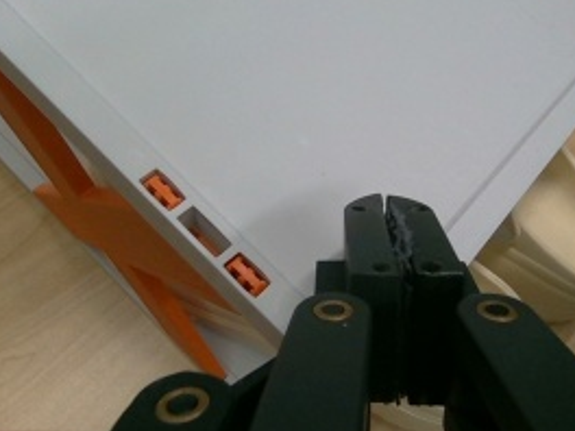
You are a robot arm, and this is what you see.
So how far away from us is pixel (147, 262) in this picture?
Maybe 160 millimeters.
Tell me which of pixel (77, 175) and pixel (334, 194) sits nearer to the lens.
Pixel (334, 194) sits closer.
Tell me how far into the scene pixel (249, 70) sits, measured from the camera.
Looks like 129 millimeters.
How far does the camera sit from pixel (149, 116)?
The depth is 118 millimeters.
Straight-line distance, pixel (103, 429) to pixel (249, 70)?
196 millimeters
Work out how far pixel (103, 429) is from the camera's viewpoint.
Roughly 236 millimeters.
What distance is pixel (83, 260) from the camera at?
Estimated at 272 millimeters.
